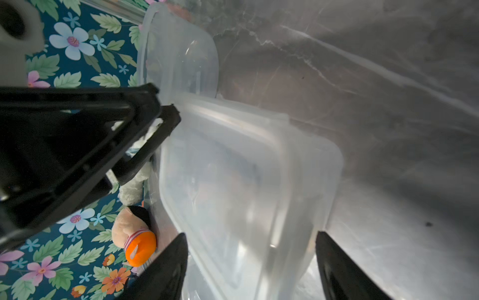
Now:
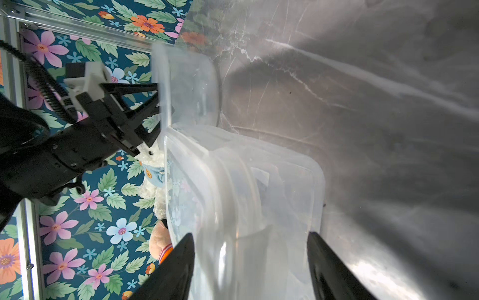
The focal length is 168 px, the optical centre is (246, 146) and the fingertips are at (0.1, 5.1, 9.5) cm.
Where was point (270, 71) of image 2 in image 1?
[283, 56]
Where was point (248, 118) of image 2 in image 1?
[252, 99]
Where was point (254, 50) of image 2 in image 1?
[265, 34]
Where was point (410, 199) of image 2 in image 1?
[403, 166]
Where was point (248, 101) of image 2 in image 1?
[254, 83]
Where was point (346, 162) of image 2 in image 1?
[352, 139]
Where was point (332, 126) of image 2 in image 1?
[342, 109]
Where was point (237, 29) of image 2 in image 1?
[246, 10]
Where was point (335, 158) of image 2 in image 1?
[343, 136]
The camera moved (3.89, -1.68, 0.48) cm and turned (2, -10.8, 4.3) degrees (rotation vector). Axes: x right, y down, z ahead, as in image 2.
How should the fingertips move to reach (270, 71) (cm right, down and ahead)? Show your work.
Same point in image 1: (283, 56)
Lens distortion: small
With the camera's turn undone = (283, 56) rotated by (-2, 10.8, -4.3) degrees = (310, 55)
Shift in x = 310 - 270 = 40 px
Pixels from centre = 310 - 246 = 64 px
Depth = (focal length · move right - pixels from centre · move ahead) / shift = (168 · 3.89 - 64 · 0.48) / 40 = (653.52 - 30.72) / 40 = 622.8 / 40 = 15.6 cm
Right of the camera ≈ 2.2 cm
Down from the camera ≈ -6.5 cm
Offset = (right, down, depth) - fingertips = (2.2, -6.5, 15.6) - (0.1, 5.1, 9.5) = (2.1, -11.6, 6.1) cm
Would the fingertips close on that exact spot? no
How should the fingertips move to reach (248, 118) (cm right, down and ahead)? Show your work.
Same point in image 1: (252, 99)
Lens distortion: small
With the camera's turn undone = (252, 99) rotated by (-2, 10.8, -4.3) degrees = (281, 103)
Shift in x = 281 - 248 = 33 px
Pixels from centre = 281 - 246 = 35 px
Depth = (focal length · move right - pixels from centre · move ahead) / shift = (168 · 3.89 - 35 · 0.48) / 33 = (653.52 - 16.8) / 33 = 636.72 / 33 = 19.3 cm
Right of the camera ≈ 0.2 cm
Down from the camera ≈ -3.0 cm
Offset = (right, down, depth) - fingertips = (0.2, -3.0, 19.3) - (0.1, 5.1, 9.5) = (0.1, -8.1, 9.8) cm
Would the fingertips close on that exact spot? no
